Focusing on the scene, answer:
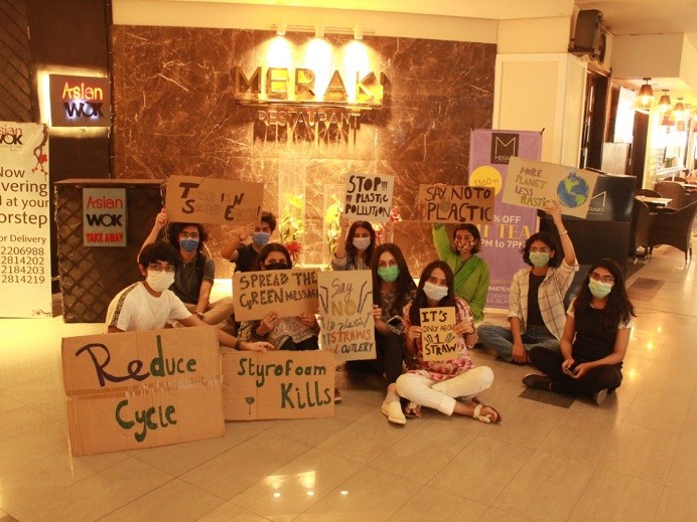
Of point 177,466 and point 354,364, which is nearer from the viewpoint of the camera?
point 177,466

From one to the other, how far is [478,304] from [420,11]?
140 inches

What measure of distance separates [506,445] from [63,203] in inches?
160

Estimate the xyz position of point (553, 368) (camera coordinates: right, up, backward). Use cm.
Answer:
(133, -70, -430)

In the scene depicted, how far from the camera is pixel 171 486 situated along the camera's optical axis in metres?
3.06

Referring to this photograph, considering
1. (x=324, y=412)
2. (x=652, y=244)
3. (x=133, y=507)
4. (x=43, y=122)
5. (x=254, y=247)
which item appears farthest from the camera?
(x=652, y=244)

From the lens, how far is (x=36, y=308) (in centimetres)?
578

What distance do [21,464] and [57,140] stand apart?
168 inches

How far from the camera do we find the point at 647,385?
451cm

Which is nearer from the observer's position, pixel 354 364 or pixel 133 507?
pixel 133 507

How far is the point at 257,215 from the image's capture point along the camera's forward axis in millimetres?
4900

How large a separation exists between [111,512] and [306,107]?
16.9ft

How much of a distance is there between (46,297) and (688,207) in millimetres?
8024

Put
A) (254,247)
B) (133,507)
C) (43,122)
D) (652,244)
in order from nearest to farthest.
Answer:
(133,507), (254,247), (43,122), (652,244)

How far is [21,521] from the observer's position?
2777mm

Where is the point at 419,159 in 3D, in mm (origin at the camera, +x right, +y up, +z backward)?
(786, 1125, -7338)

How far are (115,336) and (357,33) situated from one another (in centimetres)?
484

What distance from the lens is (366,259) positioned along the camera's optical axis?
456cm

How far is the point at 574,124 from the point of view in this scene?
7.88 meters

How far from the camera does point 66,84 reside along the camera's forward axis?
6656mm

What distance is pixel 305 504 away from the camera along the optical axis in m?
2.93

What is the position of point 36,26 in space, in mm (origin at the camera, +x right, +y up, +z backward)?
(-2970, 2237, -6374)

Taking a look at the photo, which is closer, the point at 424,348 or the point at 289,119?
the point at 424,348
